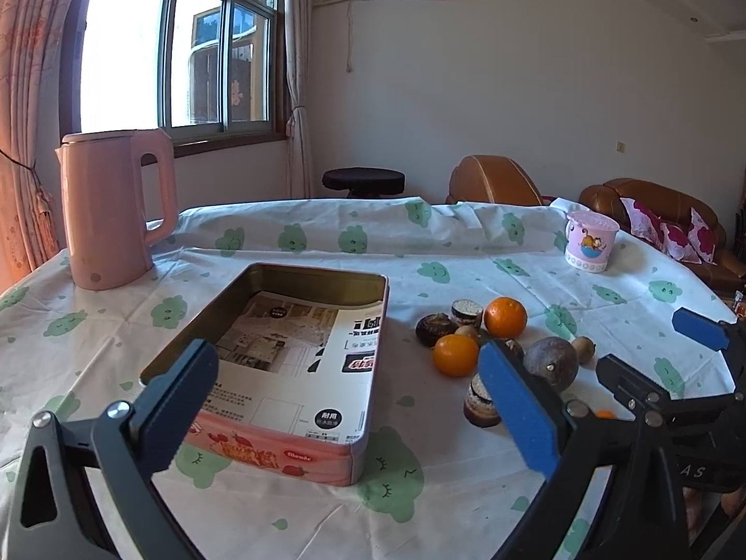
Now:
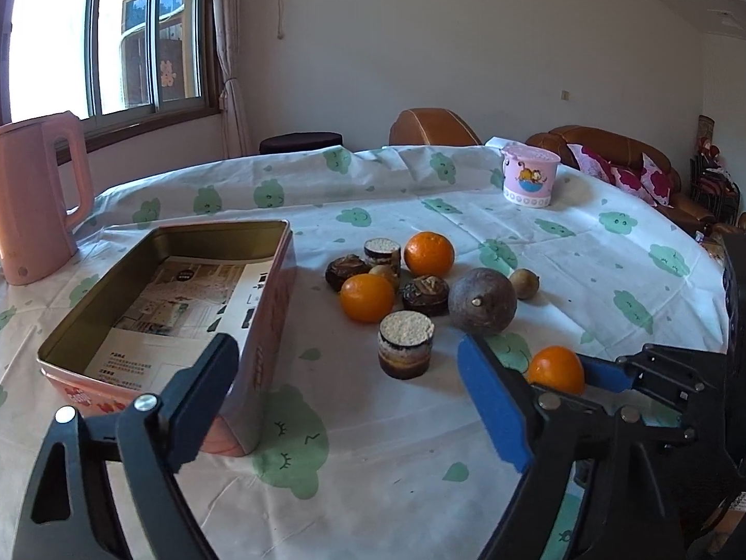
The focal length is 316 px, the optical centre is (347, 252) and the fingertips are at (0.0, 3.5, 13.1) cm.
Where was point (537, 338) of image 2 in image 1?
[590, 399]
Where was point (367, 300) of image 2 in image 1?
[457, 357]
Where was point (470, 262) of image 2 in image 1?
[537, 325]
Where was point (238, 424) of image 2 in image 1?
[357, 461]
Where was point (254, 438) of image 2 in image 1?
[359, 471]
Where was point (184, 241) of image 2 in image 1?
[277, 278]
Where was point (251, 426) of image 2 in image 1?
[360, 462]
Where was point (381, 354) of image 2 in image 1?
[468, 405]
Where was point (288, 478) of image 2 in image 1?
[389, 505]
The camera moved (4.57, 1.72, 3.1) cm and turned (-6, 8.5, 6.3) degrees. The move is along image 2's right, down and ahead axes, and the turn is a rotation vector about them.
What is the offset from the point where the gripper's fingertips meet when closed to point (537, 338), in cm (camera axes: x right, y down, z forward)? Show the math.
In image 1: (590, 399)
Lens distortion: too large to triangulate
Depth ≈ 19.8 cm
Right of the camera ≈ 14.1 cm
Down from the camera ≈ 6.4 cm
Offset = (right, down, depth) − fingertips = (14.1, 6.4, 19.8) − (0.0, 3.5, 13.1) = (14.1, 2.9, 6.7) cm
If I closed now, would that point be between the fingertips? no
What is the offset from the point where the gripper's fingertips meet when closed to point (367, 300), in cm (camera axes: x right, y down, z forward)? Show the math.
In image 1: (457, 357)
Lens distortion: too large to triangulate
Depth ≈ 21.7 cm
Right of the camera = (x − centre x) × depth / focal length = (367 − 347) × 21.7 / 316 = 1.4 cm
Down from the camera = (y − centre y) × depth / focal length = (300 − 252) × 21.7 / 316 = 3.3 cm
Offset = (right, down, depth) − fingertips = (1.4, 3.3, 21.7) − (0.0, 3.5, 13.1) = (1.4, -0.2, 8.6) cm
If I closed now, would that point be between the fingertips? no
